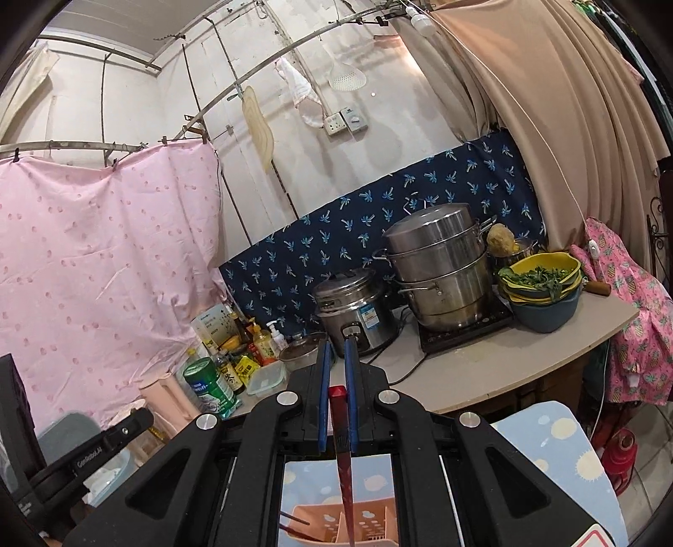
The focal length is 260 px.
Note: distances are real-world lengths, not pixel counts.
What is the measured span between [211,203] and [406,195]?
0.92 meters

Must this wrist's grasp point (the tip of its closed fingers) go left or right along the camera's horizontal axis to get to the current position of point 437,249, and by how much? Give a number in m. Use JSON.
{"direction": "right", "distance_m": 0.244}

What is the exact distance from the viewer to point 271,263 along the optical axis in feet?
3.77

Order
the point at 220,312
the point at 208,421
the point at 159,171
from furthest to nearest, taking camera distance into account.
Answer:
the point at 220,312 > the point at 159,171 > the point at 208,421

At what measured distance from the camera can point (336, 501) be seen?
37.9 cm

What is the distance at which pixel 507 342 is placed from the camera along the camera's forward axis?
57.0cm

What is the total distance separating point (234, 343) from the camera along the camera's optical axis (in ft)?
3.54

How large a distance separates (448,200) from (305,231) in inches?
23.21

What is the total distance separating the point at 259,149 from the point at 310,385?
1.05m

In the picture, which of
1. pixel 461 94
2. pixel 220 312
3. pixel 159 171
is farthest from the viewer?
pixel 220 312

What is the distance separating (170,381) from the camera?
0.58 m

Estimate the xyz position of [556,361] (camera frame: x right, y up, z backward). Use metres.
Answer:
(0.483, -0.175, -0.407)

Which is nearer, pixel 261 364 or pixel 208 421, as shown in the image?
pixel 208 421

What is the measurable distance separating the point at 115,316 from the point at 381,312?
2.986 ft

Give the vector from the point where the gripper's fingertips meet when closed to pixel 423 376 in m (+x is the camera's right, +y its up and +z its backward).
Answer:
(0.221, -0.207, -0.495)

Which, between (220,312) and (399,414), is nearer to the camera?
(399,414)

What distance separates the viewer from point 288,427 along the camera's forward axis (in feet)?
0.22

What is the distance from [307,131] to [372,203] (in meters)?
0.48

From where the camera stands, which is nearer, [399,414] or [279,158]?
[399,414]

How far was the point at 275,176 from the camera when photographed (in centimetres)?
114.0

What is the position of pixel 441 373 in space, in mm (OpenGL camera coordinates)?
(262, -230, -602)

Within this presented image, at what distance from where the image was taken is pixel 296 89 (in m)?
0.77

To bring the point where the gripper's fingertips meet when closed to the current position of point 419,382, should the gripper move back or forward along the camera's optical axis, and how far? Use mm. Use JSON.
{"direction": "forward", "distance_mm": 477}

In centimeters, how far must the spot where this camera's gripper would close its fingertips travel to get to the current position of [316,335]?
78.5

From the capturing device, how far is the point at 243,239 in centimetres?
125.8

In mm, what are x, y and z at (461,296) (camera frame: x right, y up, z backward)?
(322, -34, -628)

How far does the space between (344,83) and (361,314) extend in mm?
848
